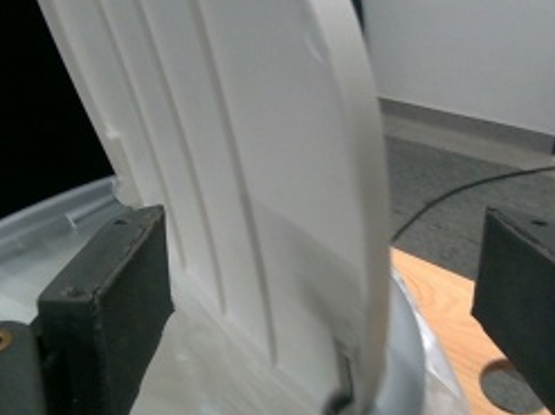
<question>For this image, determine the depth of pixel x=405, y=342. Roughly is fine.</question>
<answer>133 mm</answer>
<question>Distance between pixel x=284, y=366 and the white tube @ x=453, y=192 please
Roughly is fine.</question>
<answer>I can't find the white tube in this picture.</answer>
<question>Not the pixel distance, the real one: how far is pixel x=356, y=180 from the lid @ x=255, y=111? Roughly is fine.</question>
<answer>31 mm</answer>
